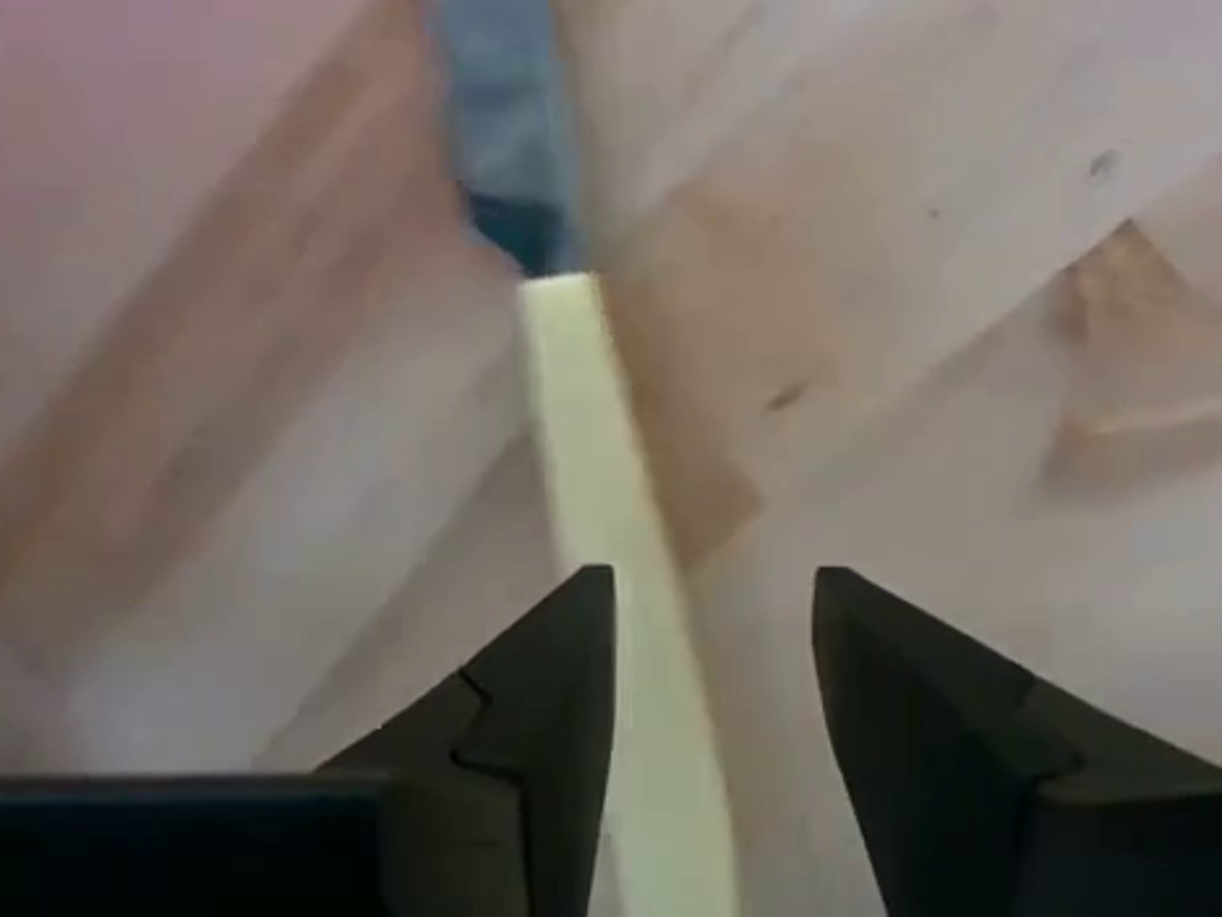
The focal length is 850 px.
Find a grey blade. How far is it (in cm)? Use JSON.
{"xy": [494, 19], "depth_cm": 11.3}
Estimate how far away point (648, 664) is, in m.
0.131
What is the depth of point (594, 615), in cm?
9.0
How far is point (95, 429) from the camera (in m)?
0.140
